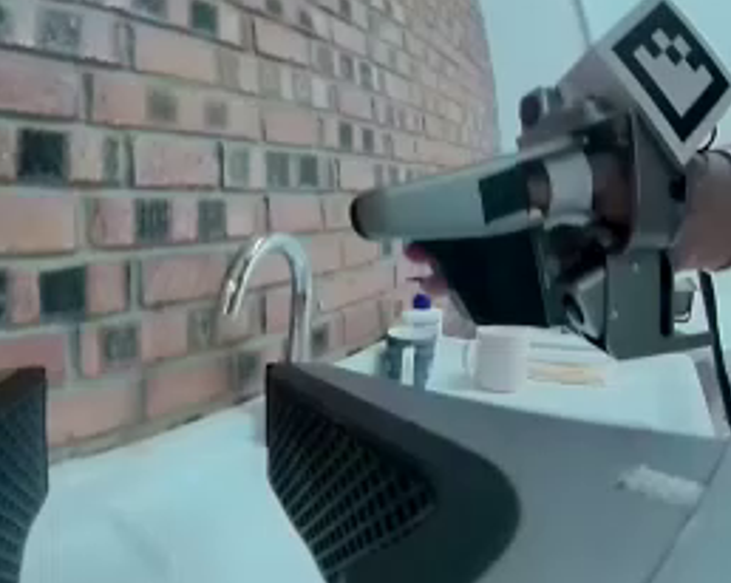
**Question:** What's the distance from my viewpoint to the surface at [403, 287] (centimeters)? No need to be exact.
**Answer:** 90 cm

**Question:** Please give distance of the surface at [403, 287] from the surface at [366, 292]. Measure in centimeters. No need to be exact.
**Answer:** 15 cm

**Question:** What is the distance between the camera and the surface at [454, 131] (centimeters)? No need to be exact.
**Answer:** 113 cm

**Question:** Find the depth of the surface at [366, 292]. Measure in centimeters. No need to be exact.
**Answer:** 77 cm

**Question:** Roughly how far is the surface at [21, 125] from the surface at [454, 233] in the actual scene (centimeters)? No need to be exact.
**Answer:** 32 cm

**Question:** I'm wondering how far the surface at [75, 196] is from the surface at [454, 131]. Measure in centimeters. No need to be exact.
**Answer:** 101 cm

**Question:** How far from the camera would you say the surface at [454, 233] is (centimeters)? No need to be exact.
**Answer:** 20 cm

